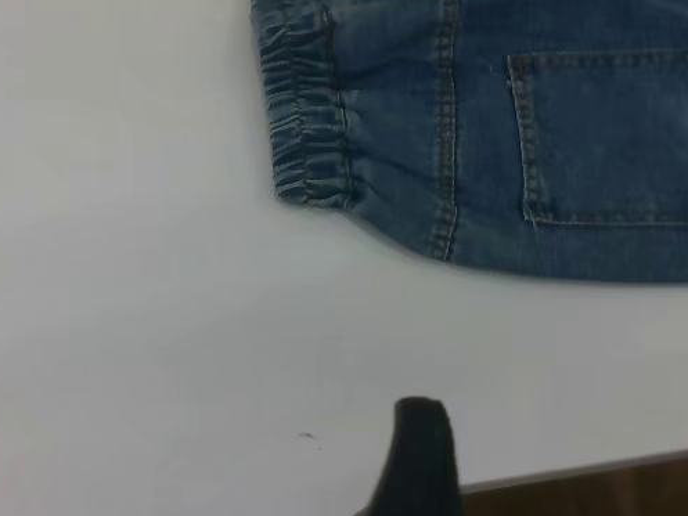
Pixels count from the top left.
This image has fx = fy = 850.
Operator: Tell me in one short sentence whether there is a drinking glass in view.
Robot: No, there is no drinking glass in view.
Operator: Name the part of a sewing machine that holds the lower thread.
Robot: The bobbin
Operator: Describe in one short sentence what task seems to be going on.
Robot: A robot or hand-held gripper seems to be about to handle or fold a denim garment on a table.
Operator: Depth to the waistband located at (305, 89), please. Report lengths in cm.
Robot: 46.2
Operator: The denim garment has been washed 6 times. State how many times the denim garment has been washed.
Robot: 6 times
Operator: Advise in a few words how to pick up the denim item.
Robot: Pinch the fabric edge and lift gently.
